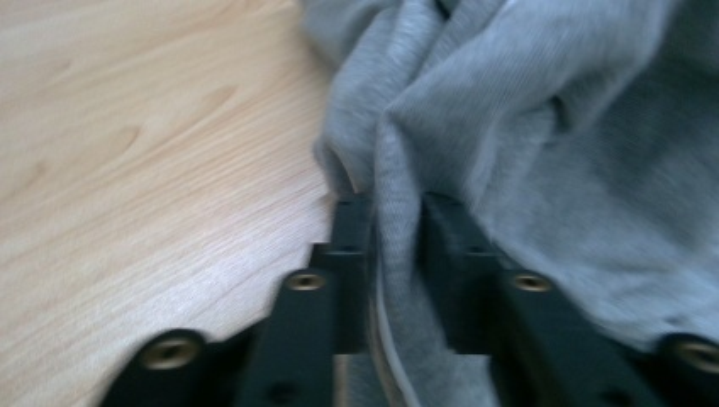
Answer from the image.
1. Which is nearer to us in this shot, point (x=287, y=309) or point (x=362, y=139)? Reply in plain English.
Checking point (x=287, y=309) against point (x=362, y=139), the one with less depth is point (x=287, y=309).
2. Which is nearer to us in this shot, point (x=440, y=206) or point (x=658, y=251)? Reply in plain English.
Checking point (x=440, y=206) against point (x=658, y=251), the one with less depth is point (x=440, y=206).
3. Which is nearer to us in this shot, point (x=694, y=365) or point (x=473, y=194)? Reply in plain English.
Checking point (x=694, y=365) against point (x=473, y=194), the one with less depth is point (x=694, y=365).
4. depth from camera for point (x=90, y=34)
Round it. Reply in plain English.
Point (x=90, y=34) lies at roughly 8 inches from the camera.
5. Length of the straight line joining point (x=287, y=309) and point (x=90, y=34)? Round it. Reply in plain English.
As the crow flies, point (x=287, y=309) to point (x=90, y=34) is 9 inches.
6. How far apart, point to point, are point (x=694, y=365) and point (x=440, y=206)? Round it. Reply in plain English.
The Euclidean distance from point (x=694, y=365) to point (x=440, y=206) measures 2 inches.
